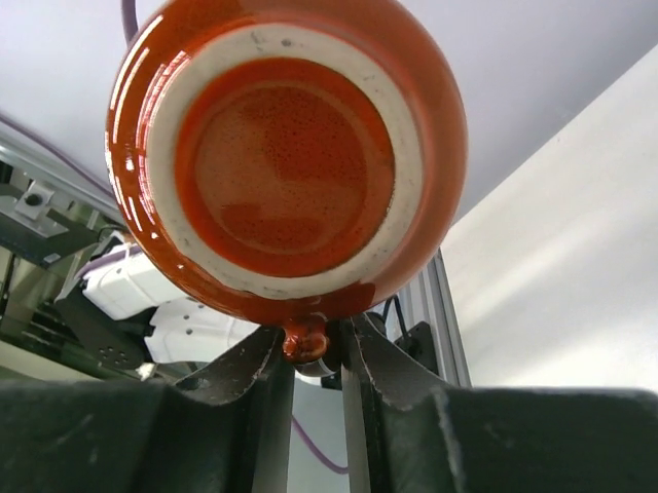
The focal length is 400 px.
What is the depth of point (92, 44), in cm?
56.1
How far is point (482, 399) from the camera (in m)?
0.033
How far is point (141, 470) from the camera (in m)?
0.030
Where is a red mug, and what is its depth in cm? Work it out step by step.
Position in the image: (286, 134)
Edge pixels: (111, 180), (463, 180)
Apparent size = 463 - 111 = 352 px
Actual size ≈ 8.4 cm
Distance from the camera = focal length × actual size / apparent size = 400 × 8.4 / 352 = 9.5 cm
